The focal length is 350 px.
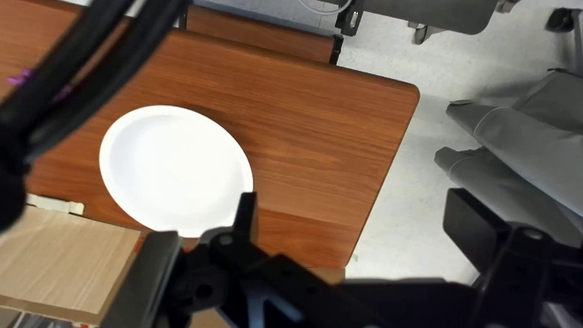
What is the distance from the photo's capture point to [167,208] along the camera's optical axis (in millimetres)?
532

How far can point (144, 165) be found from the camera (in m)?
0.51

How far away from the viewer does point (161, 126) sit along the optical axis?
1.551 feet

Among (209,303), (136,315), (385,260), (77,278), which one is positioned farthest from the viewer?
(385,260)

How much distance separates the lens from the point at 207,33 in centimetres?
113.7

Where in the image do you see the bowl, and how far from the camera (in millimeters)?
(175,167), 524 millimeters

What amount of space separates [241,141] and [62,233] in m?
0.34

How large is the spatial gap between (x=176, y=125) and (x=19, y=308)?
33.0 centimetres

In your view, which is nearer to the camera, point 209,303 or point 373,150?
point 209,303

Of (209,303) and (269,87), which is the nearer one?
(209,303)

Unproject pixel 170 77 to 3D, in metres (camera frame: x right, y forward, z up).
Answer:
(-0.164, 0.473, 0.118)

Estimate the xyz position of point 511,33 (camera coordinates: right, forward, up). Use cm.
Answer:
(76.8, 120.7, 45.6)

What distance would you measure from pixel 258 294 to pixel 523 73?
151.2cm

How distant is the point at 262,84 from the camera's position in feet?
1.54

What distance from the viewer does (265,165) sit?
0.53 meters

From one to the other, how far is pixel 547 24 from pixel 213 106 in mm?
1271

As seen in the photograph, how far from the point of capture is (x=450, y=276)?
1.80m

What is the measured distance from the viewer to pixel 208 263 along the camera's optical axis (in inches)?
4.36
